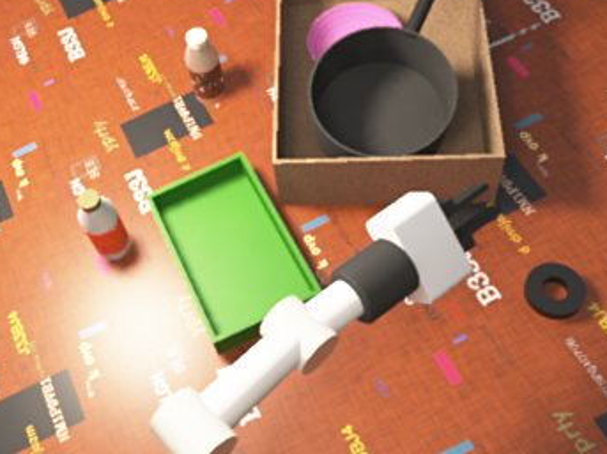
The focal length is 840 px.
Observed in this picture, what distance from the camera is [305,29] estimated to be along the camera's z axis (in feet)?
4.649

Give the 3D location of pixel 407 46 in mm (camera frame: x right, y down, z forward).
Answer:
(152, -263, 1243)

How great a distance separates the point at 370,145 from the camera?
4.196ft

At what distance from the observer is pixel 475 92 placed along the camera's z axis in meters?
1.331

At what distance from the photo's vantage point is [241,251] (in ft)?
4.032

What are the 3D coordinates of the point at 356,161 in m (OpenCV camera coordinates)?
(0.071, -0.089, 1.152)

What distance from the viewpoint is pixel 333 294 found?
2.999 feet

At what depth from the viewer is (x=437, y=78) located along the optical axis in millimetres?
1256

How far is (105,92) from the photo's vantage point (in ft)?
4.556

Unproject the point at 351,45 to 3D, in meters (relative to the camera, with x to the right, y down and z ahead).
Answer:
(0.071, -0.267, 1.237)

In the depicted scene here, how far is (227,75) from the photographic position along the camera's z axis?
54.61 inches

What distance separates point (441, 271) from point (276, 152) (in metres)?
0.326

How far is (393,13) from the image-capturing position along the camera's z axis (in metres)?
1.419

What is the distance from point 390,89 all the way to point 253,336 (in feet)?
1.416
